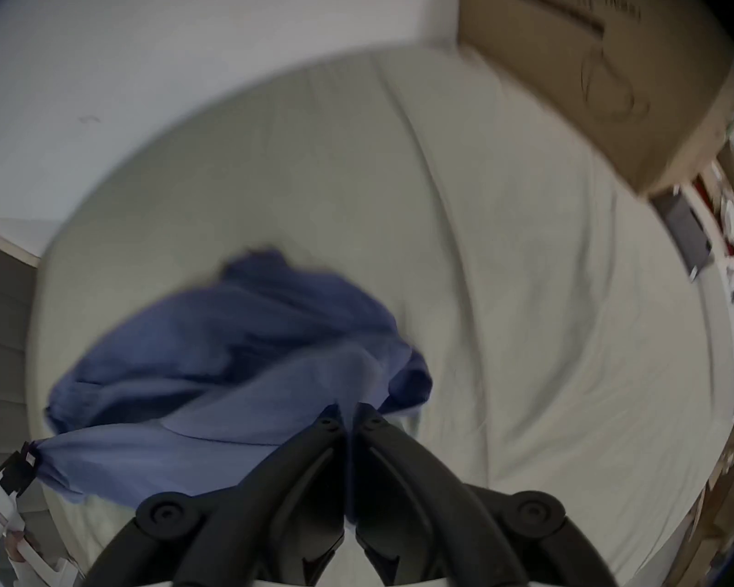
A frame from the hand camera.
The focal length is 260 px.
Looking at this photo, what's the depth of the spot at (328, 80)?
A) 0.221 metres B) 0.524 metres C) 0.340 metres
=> C
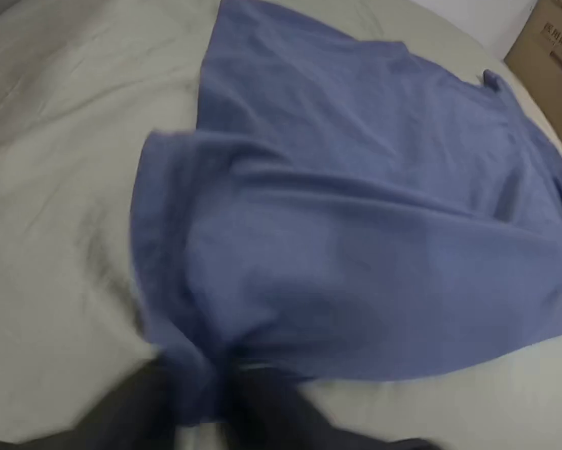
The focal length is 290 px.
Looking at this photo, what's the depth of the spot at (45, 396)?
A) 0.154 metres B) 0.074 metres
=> B
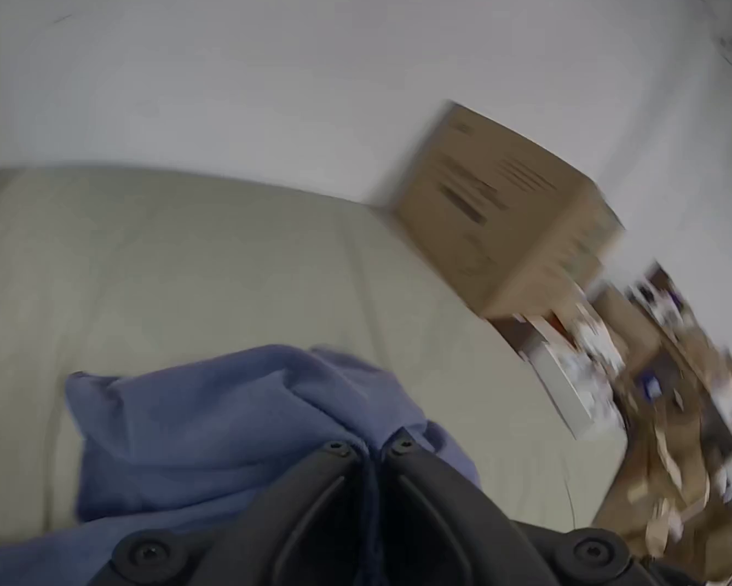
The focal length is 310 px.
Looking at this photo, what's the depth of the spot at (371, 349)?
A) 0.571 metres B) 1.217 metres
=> A
